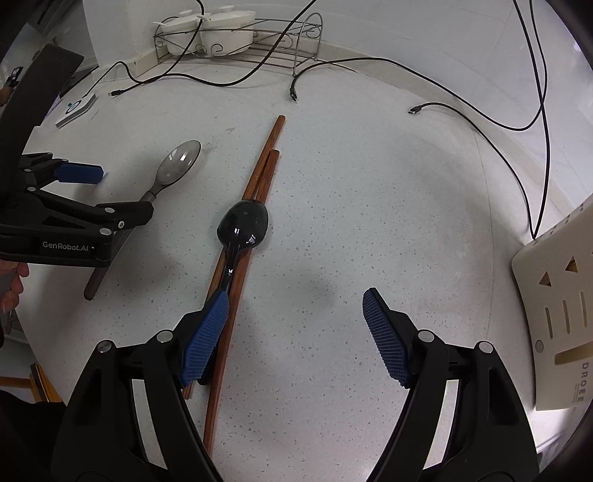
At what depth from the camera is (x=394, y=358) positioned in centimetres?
7.2

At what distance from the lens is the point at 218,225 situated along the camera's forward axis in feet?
0.522

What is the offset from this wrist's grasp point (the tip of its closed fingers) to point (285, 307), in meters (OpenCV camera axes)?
(-0.007, 0.008, 0.008)

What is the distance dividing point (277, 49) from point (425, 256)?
1.301ft

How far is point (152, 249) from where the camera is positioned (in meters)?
0.147

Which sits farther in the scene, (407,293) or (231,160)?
(231,160)

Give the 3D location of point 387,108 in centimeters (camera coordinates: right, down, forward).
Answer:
(12.1, -16.6, 24.7)

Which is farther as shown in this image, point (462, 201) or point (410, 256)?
point (462, 201)

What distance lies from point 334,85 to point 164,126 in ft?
0.744

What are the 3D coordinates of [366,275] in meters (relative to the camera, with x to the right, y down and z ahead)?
(0.049, 0.027, 0.150)

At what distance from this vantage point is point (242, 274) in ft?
0.456

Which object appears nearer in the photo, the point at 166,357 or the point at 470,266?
the point at 166,357

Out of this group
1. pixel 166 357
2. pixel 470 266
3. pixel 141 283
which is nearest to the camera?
pixel 166 357

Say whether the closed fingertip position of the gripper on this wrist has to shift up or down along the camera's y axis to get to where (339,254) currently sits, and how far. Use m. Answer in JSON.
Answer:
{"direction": "up", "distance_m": 0.024}

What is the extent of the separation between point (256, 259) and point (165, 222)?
0.080m

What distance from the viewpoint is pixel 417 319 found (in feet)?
0.449

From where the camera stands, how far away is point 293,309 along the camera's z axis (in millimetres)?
137

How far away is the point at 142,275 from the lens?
0.137 metres

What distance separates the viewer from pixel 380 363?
124mm

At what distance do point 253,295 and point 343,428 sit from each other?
0.107m

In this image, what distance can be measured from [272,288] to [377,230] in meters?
0.089

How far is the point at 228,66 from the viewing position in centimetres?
28.0

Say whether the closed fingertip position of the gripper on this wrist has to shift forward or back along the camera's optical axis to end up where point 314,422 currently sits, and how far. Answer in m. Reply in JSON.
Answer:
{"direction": "back", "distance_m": 0.025}

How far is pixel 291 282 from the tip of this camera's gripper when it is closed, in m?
0.017

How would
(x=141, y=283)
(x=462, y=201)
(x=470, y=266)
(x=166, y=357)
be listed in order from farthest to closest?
1. (x=462, y=201)
2. (x=470, y=266)
3. (x=141, y=283)
4. (x=166, y=357)

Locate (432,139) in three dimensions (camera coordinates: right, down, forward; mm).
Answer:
(172, -119, 229)

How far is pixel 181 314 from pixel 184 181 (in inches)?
4.34
